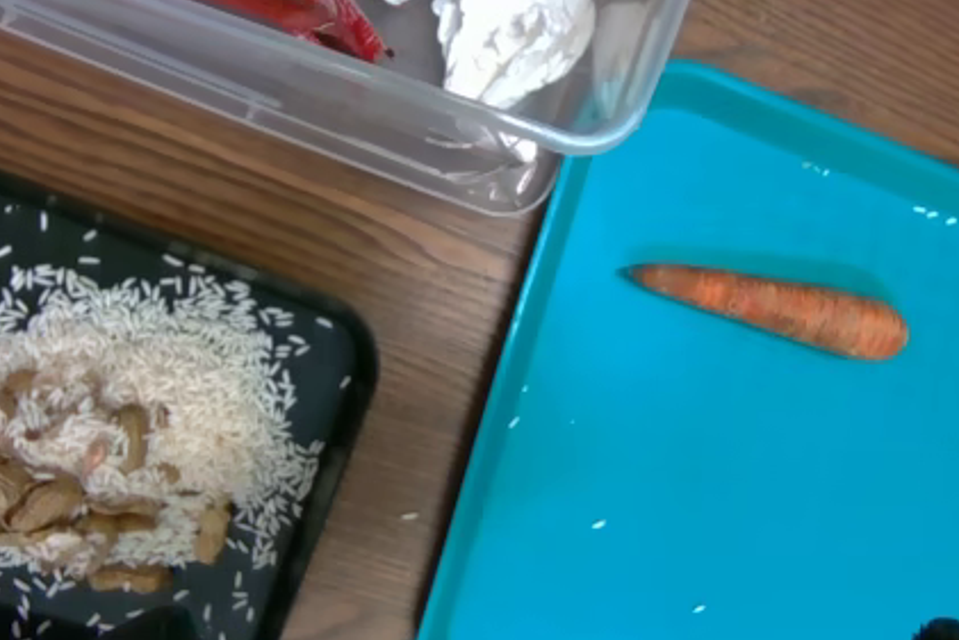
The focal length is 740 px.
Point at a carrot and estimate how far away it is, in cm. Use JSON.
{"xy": [837, 322], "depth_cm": 31.1}
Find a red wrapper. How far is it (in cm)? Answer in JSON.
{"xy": [320, 17], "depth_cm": 25.1}
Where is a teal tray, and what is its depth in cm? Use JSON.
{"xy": [750, 499], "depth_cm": 33.9}
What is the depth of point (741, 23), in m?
0.313
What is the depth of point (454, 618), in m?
0.317
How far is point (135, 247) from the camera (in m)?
0.272
